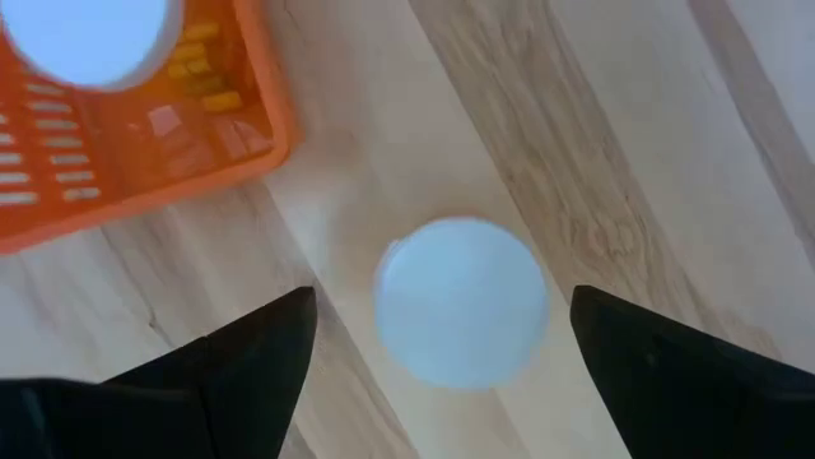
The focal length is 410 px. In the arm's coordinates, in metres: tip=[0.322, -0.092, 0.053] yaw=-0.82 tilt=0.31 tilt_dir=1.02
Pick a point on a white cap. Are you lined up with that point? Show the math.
White cap: at (460, 295)
Spot straight below the gripper: (448, 305)
Error right in the picture ≈ 0.002 m
Error up in the picture ≈ 0.004 m
Picture right, in the arm's axes = (cos(yaw), sin(yaw)) = (cos(-0.82), sin(-0.82)) = (0.682, -0.731)
Picture up, in the arm's axes = (-sin(yaw), cos(yaw)) = (0.731, 0.682)
Move = error right · picture right + error up · picture up = 0.002 · (0.682, -0.731) + 0.004 · (0.731, 0.682) = (0.004, 0.001) m
New position = tip + move = (0.322, -0.092) + (0.004, 0.001) = (0.326, -0.091) m
Distance to move = √(0.004² + 0.001²) = 0.004 m
Lined up (within 0.02 m)? 0.004 < 0.02, so yes
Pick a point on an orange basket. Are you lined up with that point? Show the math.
Orange basket: at (108, 154)
Spot straight below the gripper: (448, 305)
Error right in the picture ≈ -0.145 m
Error up in the picture ≈ 0.049 m
Picture right, in the arm's axes = (cos(yaw), sin(yaw)) = (cos(-0.82), sin(-0.82)) = (0.682, -0.731)
Picture up, in the arm's axes = (-sin(yaw), cos(yaw)) = (0.731, 0.682)
Move = error right · picture right + error up · picture up = -0.145 · (0.682, -0.731) + 0.049 · (0.731, 0.682) = (-0.063, 0.139) m
New position = tip + move = (0.322, -0.092) + (-0.063, 0.139) = (0.259, 0.047) m
Distance to move = √((-0.063)² + 0.139²) = 0.153 m
Lined up (within 0.02 m)? 0.153 ≥ 0.02, so no
